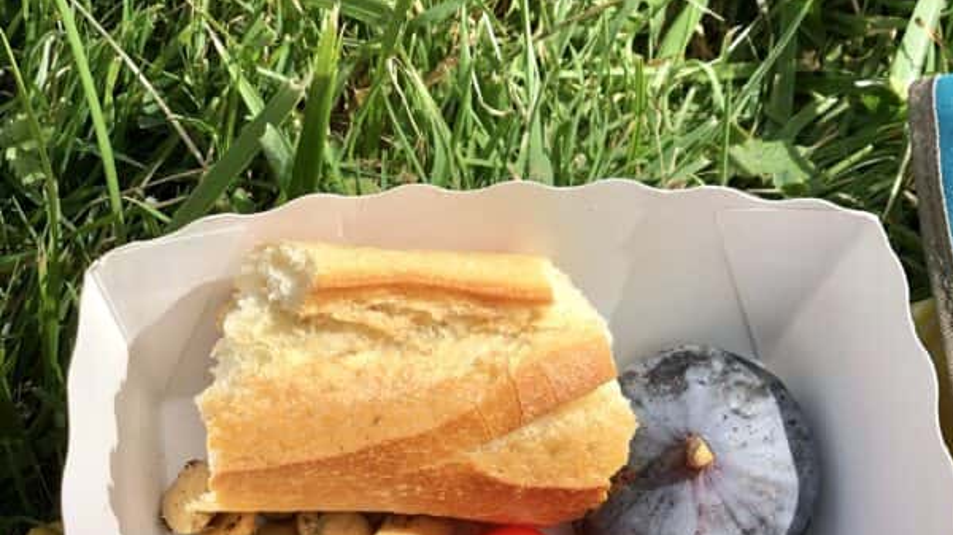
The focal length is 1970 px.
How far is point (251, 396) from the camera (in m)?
0.394
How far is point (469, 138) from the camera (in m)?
0.453
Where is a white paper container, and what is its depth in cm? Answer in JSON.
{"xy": [647, 302], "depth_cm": 43.0}
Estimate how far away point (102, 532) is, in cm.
39.4
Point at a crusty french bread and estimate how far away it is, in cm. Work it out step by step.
Location: (412, 386)
Endpoints: (215, 373), (628, 405)
Apparent span = sqrt((628 - 215)^2 + (405 - 373)^2) = 414 px
Physical span: about 8.3 cm
Depth = focal length * physical span / apparent span = 1970 * 8.3 / 414 = 39.5 cm
